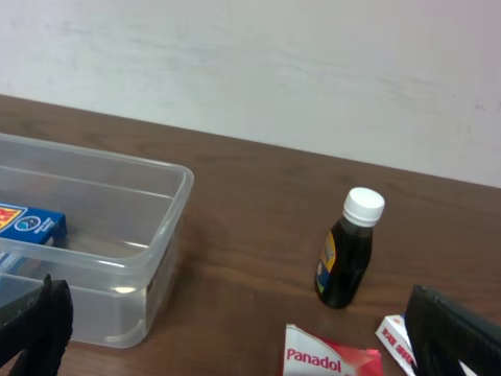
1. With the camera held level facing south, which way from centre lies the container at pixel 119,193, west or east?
East
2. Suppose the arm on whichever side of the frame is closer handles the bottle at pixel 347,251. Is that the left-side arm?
No
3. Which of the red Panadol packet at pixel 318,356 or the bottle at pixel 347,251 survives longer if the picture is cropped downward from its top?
The red Panadol packet
